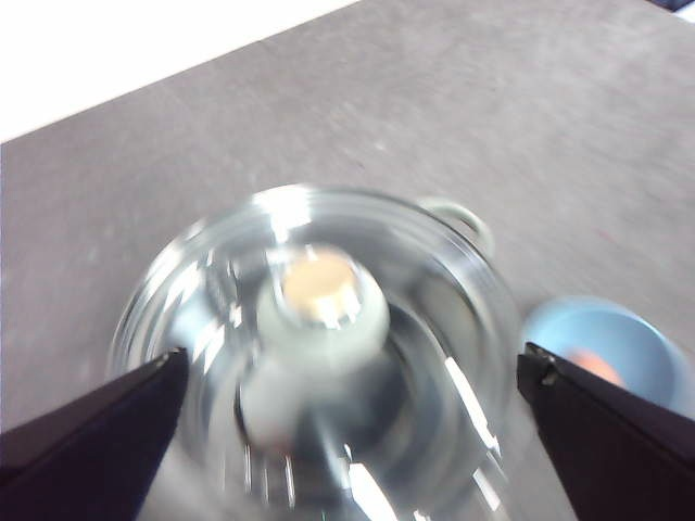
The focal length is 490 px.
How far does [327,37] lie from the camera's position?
0.717 meters

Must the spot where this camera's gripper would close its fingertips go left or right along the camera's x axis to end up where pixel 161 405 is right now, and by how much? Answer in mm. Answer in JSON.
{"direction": "left", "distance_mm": 44}

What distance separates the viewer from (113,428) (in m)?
0.096

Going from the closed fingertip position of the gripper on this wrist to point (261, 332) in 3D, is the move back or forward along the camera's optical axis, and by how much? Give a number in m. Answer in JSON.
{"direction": "forward", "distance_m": 0.139}

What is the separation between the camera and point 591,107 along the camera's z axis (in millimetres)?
619

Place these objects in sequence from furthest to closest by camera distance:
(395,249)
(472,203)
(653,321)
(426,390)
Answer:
(472,203) → (653,321) → (395,249) → (426,390)

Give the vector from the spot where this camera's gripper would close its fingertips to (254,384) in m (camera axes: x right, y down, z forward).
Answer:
(-0.061, 0.048, 0.166)

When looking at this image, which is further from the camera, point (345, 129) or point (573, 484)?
point (345, 129)

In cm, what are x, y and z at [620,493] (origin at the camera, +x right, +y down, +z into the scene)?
(5.0, 4.4, 9.3)

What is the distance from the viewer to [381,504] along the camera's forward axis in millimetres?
266

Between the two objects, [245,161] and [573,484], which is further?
[245,161]

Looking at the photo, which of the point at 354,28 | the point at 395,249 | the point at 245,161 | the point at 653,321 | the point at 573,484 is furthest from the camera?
the point at 354,28

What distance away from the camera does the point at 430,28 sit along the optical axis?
72.7 cm

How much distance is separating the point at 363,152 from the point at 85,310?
333 mm

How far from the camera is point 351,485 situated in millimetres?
274

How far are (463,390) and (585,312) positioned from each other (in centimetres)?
15.2

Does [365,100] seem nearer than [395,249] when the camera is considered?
No

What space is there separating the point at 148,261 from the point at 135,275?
1.8cm

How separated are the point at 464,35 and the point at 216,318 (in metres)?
0.591

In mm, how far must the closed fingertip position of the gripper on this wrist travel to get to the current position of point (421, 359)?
211

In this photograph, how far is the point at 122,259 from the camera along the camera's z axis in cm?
49.2

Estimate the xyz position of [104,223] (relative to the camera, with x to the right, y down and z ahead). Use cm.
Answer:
(-26.3, -4.0, 51.9)

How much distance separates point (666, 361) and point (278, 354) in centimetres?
29.5

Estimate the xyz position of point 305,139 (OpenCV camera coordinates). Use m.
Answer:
(-0.059, -0.146, 0.588)

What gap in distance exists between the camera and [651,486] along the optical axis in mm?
85

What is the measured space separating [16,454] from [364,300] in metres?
0.199

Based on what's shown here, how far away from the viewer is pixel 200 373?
312 millimetres
